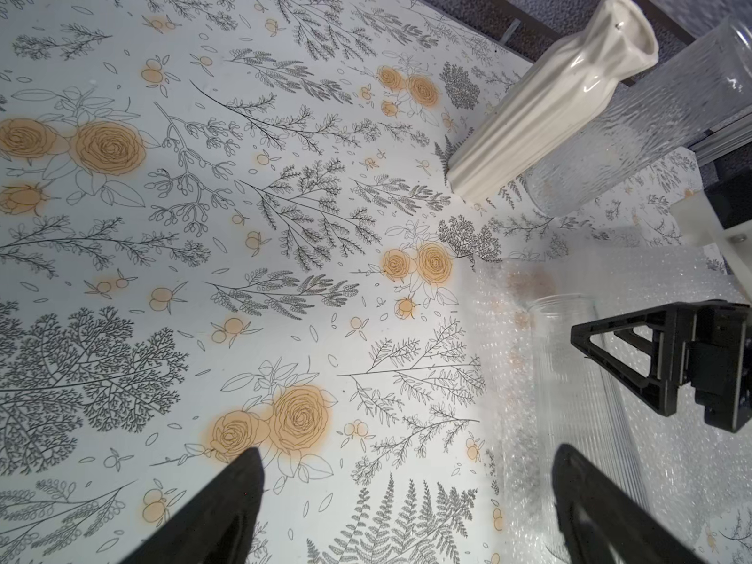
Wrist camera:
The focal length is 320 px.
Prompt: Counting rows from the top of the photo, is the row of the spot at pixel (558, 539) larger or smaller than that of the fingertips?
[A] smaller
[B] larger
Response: [B]

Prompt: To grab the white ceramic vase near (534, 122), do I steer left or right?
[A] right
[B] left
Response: [A]

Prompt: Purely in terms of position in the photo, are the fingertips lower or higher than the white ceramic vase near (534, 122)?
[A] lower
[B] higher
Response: [A]

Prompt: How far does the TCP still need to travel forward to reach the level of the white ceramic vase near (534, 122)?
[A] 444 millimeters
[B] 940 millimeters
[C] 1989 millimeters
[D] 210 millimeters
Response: [D]

